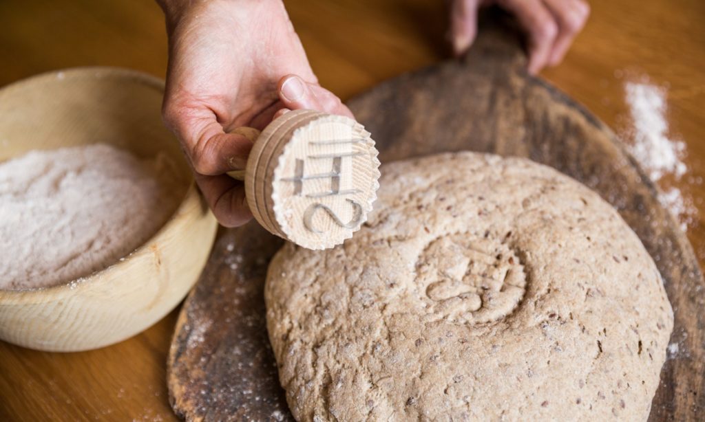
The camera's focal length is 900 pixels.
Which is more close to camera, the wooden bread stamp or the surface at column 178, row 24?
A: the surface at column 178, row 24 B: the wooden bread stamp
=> B
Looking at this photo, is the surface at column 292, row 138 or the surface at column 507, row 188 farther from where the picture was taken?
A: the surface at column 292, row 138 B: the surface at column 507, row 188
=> B
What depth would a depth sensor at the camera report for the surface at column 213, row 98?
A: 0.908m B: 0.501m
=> B
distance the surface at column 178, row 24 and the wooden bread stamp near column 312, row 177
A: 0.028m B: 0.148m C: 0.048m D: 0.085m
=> B
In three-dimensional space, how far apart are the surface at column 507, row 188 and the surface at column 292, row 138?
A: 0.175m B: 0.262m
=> A
